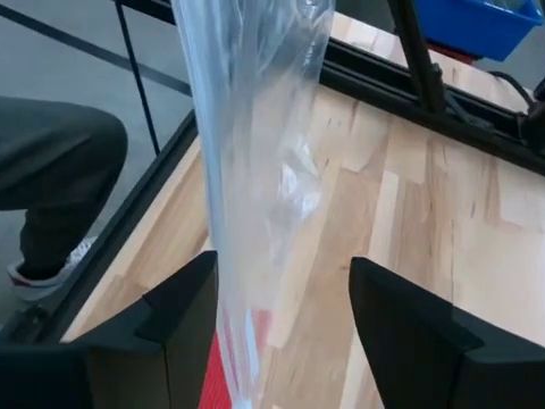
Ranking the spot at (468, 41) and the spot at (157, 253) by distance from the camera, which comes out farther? the spot at (468, 41)
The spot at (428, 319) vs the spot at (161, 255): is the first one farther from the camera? no
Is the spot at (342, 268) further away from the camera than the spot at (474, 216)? no
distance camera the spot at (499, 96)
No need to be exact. 53 cm
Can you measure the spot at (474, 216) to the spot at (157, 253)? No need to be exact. 31 cm
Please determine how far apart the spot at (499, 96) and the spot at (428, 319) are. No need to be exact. 56 cm
